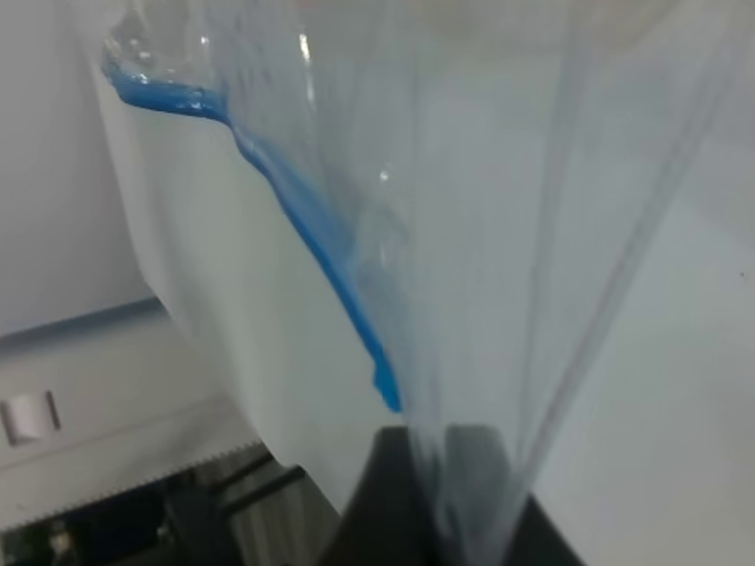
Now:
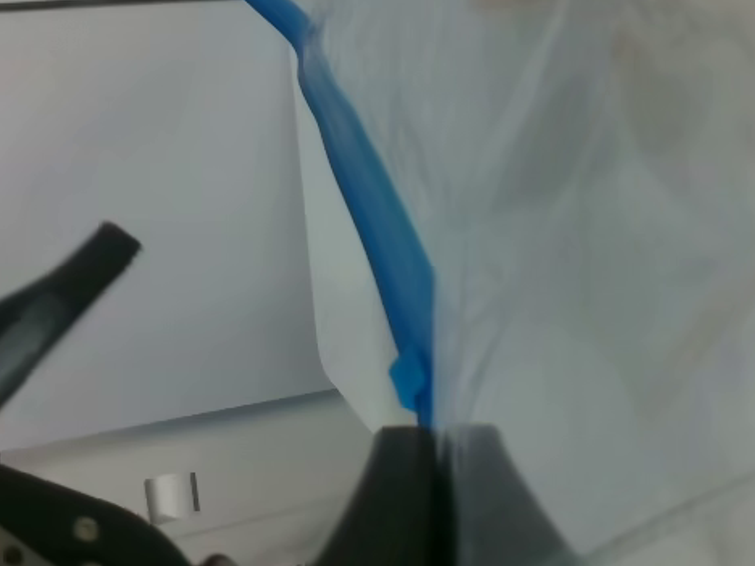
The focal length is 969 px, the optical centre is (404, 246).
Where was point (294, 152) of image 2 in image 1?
[82, 55]
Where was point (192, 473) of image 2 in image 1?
[48, 392]
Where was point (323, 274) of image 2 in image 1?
[128, 181]
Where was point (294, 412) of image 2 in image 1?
[147, 322]
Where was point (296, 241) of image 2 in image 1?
[97, 148]
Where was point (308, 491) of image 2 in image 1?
[171, 398]
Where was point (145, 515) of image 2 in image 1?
[3, 437]
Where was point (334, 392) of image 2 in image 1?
[159, 299]
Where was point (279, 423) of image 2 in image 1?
[133, 335]
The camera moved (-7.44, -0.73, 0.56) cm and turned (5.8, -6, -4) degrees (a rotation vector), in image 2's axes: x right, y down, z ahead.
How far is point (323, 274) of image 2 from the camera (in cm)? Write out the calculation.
Same point in image 1: (128, 181)
Lens distortion: small
Without the rotation = (128, 181) rotated by (-5.8, 6, 4) degrees = (237, 264)
Disparity in x = 237 - 323 = -86 px
Pixels from centre = 237 - 404 = -167 px
Depth = (focal length · move right - pixels from centre · move ahead) / disparity = (969 · (-7.44) - (-167) · 0.56) / (-86) = (-7209.36 - (-93.52)) / (-86) = -7115.84 / (-86) = 82.7 cm
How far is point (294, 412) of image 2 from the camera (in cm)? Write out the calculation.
Same point in image 1: (147, 322)
Lens distortion: small
Without the rotation = (147, 322) rotated by (-5.8, 6, 4) degrees = (243, 404)
Disparity in x = 243 - 294 = -51 px
Pixels from centre = 243 - 404 = -161 px
Depth = (focal length · move right - pixels from centre · move ahead) / disparity = (969 · (-7.44) - (-161) · 0.56) / (-51) = (-7209.36 - (-90.16)) / (-51) = -7119.2 / (-51) = 139.6 cm
